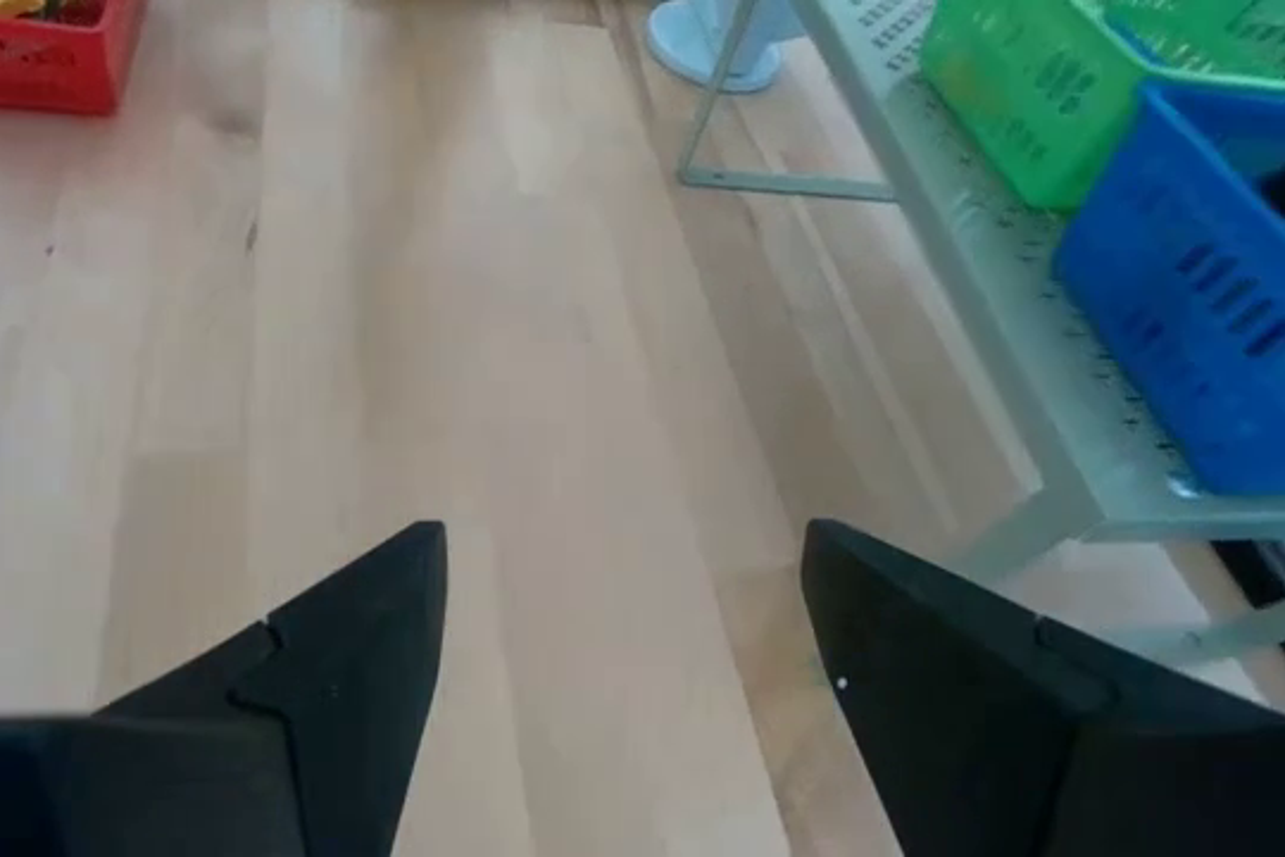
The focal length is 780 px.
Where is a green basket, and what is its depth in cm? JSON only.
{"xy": [1033, 67], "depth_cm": 25.4}
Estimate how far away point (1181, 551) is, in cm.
40.1
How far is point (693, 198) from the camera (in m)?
0.478
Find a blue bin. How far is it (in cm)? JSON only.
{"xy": [1193, 274], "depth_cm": 20.3}
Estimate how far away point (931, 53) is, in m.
0.303
